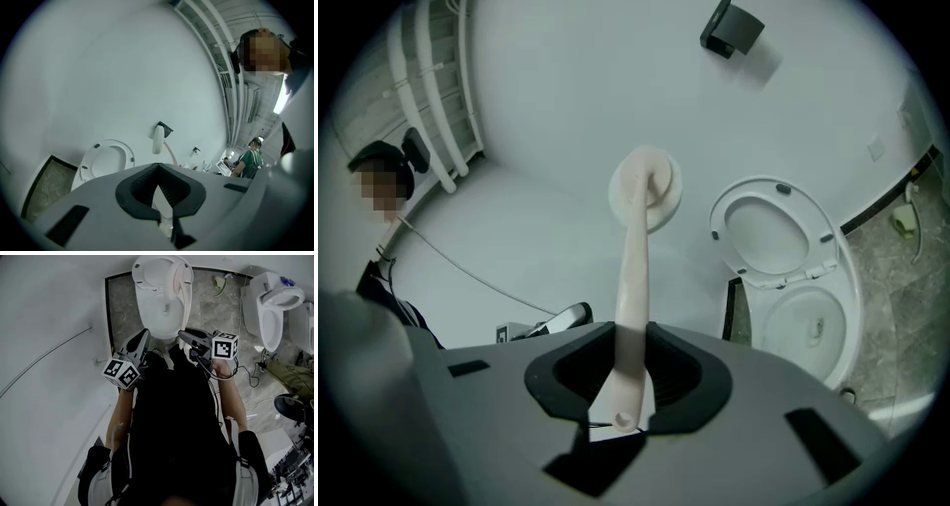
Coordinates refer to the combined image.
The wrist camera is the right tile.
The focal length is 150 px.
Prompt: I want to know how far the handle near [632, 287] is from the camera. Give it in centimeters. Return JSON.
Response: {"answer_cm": 11.2}

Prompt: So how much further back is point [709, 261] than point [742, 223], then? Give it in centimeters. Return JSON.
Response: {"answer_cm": 63.0}

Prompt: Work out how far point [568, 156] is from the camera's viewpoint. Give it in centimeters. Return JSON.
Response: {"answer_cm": 79.1}

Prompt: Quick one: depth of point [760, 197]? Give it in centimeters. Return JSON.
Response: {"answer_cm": 29.8}

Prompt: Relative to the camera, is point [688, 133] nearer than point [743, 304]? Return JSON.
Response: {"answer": true}

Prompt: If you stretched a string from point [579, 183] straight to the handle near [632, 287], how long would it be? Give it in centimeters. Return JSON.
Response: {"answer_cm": 103.4}

